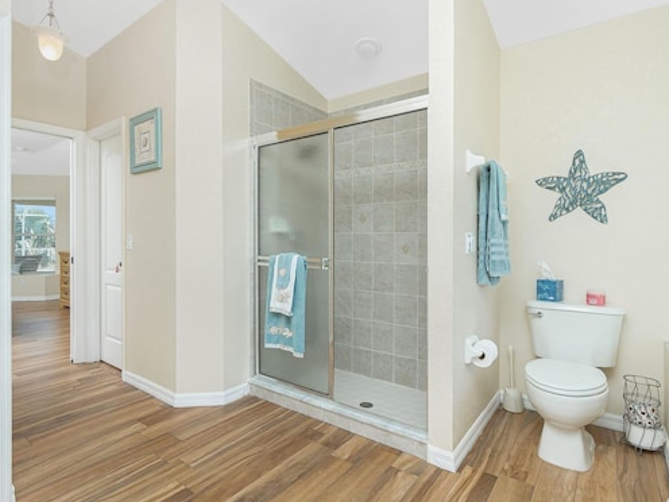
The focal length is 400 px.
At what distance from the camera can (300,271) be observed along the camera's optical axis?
2642 mm

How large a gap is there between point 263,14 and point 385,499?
2.97 meters

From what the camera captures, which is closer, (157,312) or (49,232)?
(157,312)

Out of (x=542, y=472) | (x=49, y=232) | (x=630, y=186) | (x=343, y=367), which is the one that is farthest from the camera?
(x=49, y=232)

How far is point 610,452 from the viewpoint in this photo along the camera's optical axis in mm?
2220

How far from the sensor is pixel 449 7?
6.35 feet

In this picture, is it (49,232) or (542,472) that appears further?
(49,232)

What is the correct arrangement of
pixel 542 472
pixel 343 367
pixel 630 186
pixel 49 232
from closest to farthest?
pixel 542 472 < pixel 630 186 < pixel 343 367 < pixel 49 232

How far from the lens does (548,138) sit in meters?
2.64

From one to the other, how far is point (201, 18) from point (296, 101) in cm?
91

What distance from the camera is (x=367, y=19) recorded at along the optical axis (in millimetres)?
2681

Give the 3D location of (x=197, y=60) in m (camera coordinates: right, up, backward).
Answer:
(-0.92, 1.28, -2.62)

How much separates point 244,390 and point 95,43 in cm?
307

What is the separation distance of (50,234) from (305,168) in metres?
7.08

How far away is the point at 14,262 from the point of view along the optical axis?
7.24 m

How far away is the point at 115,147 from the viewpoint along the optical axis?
10.9 feet

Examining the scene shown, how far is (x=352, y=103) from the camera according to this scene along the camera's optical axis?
3.36m

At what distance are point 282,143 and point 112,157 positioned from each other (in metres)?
1.68

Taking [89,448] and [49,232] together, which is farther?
[49,232]

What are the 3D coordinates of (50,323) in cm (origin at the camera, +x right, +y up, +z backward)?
(-383, -97, -516)

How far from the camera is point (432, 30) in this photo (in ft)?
6.57

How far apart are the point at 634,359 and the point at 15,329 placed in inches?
241

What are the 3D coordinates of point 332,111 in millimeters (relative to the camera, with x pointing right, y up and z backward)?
(-29, 1215, -3491)
